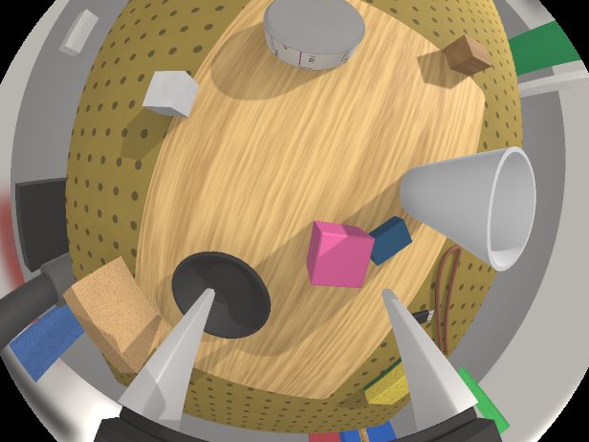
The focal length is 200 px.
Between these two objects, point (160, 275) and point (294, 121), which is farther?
point (160, 275)

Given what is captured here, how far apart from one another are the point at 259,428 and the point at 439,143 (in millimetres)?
567

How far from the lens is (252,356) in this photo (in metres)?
0.204

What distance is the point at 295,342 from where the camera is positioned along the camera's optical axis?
20.1 cm

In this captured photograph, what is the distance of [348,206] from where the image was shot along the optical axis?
171 millimetres

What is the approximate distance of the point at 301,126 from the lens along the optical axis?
155mm

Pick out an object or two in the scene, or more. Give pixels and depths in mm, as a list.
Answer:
- box (117, 316): 131 mm
- plug (423, 316): 196 mm
- cube (338, 254): 137 mm
- can (313, 30): 106 mm
- bowl (231, 290): 179 mm
- cup (469, 199): 78 mm

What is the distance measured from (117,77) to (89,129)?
0.236 feet

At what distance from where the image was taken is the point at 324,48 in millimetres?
110

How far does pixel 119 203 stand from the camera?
161 mm

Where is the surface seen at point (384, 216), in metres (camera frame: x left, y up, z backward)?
(-0.083, 0.004, -0.174)

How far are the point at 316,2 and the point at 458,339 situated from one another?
1.607 feet

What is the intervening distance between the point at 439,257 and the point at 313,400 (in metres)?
0.284

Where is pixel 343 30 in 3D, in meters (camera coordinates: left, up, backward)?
(-0.038, 0.149, -0.106)

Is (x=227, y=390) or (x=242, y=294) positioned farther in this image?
(x=227, y=390)

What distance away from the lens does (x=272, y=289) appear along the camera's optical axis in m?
0.185

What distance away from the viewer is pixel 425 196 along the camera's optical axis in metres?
0.126
